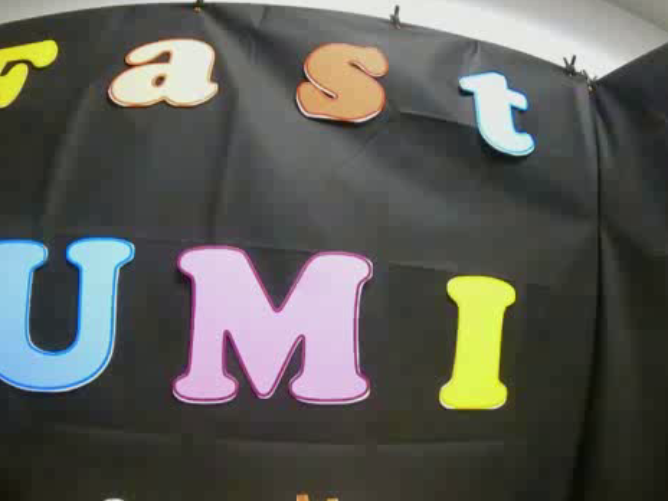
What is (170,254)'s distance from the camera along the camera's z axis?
0.779 m

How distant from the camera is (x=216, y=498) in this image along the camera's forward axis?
2.240 ft

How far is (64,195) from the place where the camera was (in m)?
0.771

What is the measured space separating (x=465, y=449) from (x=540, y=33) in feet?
4.284

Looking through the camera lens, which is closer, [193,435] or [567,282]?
[193,435]

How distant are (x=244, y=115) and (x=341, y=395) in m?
0.628

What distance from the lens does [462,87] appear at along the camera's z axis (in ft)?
3.344

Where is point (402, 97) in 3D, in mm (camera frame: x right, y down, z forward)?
(141, -389, 973)

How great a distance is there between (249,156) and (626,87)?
967mm

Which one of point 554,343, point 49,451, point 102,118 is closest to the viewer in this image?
point 49,451

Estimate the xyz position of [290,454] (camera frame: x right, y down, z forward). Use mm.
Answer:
(-79, 394, 732)

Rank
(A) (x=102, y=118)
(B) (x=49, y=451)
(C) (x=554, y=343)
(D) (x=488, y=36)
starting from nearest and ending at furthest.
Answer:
(B) (x=49, y=451), (A) (x=102, y=118), (C) (x=554, y=343), (D) (x=488, y=36)

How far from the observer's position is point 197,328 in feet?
2.448

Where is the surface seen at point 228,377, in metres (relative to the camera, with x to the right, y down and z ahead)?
(-0.178, 0.236, 0.740)

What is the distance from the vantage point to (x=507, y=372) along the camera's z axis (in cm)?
87.5

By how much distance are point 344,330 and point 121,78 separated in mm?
750

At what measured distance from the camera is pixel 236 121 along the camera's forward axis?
2.863 feet

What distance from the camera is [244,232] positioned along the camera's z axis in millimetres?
817

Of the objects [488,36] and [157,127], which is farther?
[488,36]

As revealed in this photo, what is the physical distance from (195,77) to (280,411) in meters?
0.770

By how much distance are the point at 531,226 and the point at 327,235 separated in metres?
0.454

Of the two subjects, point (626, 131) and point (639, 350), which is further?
point (626, 131)

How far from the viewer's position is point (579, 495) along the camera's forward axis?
856mm
